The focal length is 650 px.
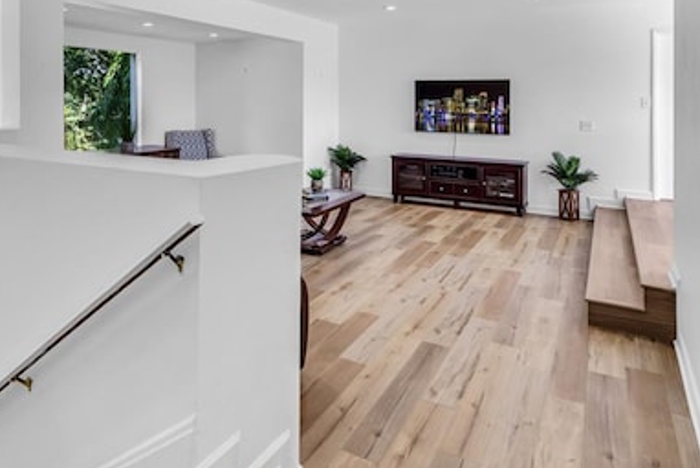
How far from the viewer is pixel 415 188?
9273 mm

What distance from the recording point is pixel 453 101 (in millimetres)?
9273

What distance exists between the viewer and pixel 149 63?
30.4 feet

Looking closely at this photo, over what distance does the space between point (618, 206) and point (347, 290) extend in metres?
4.72

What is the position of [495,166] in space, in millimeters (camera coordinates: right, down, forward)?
(1855, -866, 8762)

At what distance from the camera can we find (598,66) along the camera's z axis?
27.6 ft

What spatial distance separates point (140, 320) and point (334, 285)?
137 inches

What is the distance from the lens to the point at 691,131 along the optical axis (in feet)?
11.3

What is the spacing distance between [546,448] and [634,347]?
151cm

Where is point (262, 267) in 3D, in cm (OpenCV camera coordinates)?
(-26, 10, 194)

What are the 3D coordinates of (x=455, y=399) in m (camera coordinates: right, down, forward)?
(0.51, 0.81, 3.25)

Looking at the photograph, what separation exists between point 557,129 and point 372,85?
268 centimetres

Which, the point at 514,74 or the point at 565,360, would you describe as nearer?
the point at 565,360

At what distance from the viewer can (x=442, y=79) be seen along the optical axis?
932 cm

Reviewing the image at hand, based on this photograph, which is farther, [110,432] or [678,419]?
[678,419]

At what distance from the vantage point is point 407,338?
406 cm

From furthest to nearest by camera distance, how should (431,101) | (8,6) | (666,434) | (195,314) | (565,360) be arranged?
1. (431,101)
2. (8,6)
3. (565,360)
4. (666,434)
5. (195,314)

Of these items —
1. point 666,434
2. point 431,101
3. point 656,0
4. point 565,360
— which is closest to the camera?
point 666,434

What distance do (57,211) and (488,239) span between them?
19.1 feet

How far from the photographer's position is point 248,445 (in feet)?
6.40

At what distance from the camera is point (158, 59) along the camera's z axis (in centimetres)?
940

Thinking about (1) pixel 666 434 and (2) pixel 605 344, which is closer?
(1) pixel 666 434

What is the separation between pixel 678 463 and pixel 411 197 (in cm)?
688
